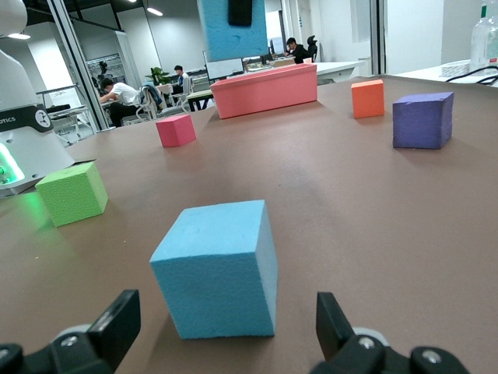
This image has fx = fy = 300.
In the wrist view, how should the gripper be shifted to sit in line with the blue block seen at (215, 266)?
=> 0.8 cm to the left / 1.9 cm up.
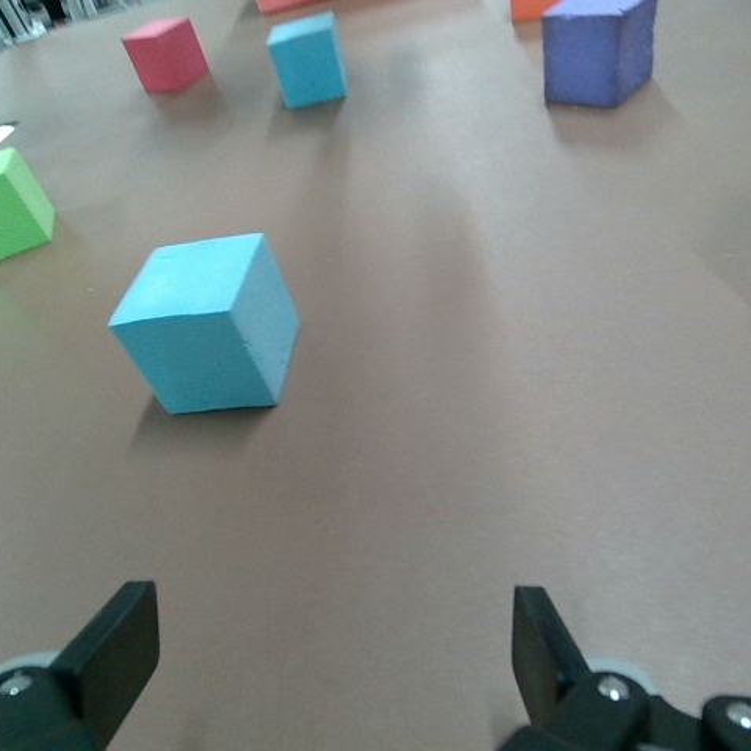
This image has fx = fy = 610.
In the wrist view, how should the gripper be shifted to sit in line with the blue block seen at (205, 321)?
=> 6.3 cm to the left / 7.2 cm up.
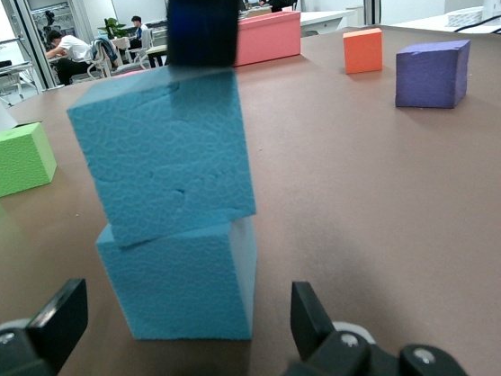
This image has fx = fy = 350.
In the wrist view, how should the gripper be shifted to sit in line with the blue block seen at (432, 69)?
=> 24.1 cm to the right / 13.2 cm up.
